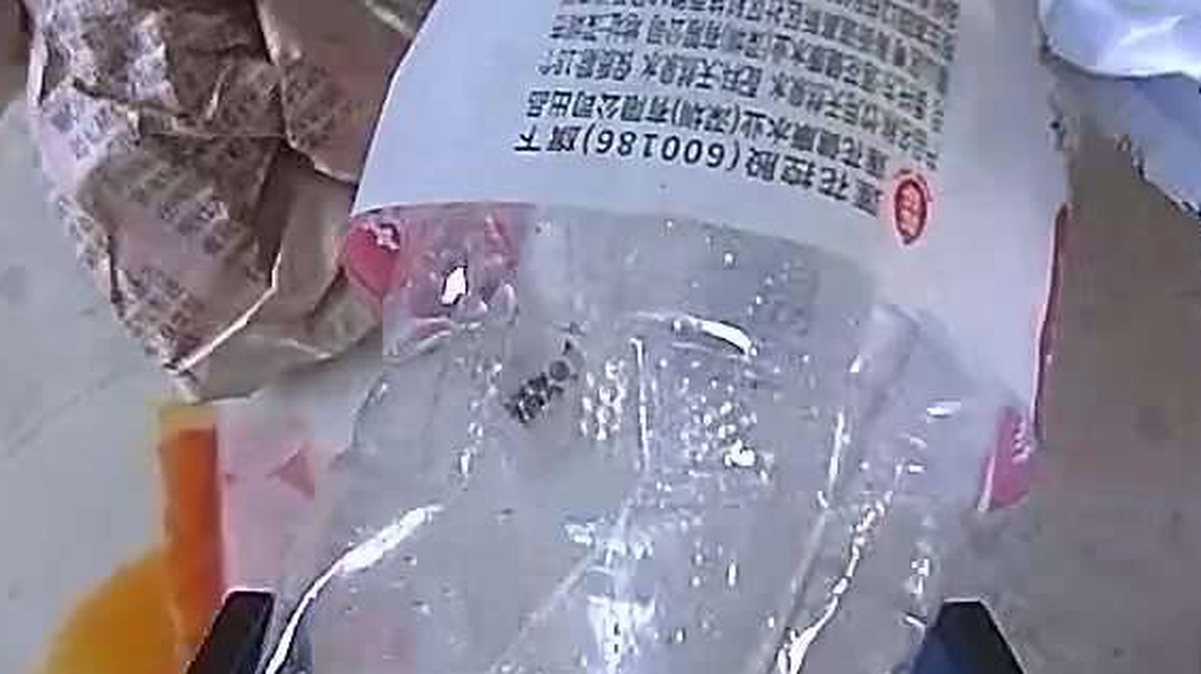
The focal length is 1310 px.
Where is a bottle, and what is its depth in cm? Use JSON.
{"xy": [649, 492], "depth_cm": 9.3}
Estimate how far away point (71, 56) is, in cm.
12.9
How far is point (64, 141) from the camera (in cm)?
13.4
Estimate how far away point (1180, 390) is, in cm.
15.4
